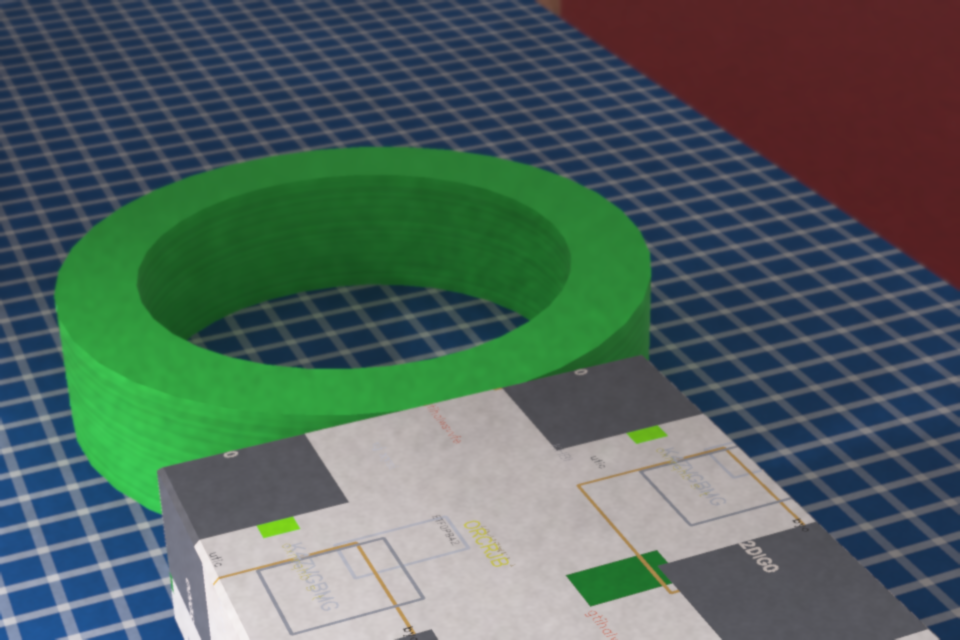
Prompt: How far off is the point at (726, 345) from whoever took this picture? Use a full sentence.
Response: The camera's distance to the point at (726, 345) comes out to 0.336 m.

Prompt: Estimate depth: the point at (836, 630). Use a full sentence.
Response: Measured from the camera, the point at (836, 630) is 0.217 m away.

Prompt: Can you tell how far the point at (30, 313) is from the camera? Use a full sentence.
Response: The point at (30, 313) has a depth from the camera of 0.353 m.

Prompt: Which is the more faraway one, the point at (256, 356) or the point at (396, 555)? Use a full sentence.
Response: Measured from the camera, the farther of the point at (256, 356) and the point at (396, 555) is the point at (256, 356).

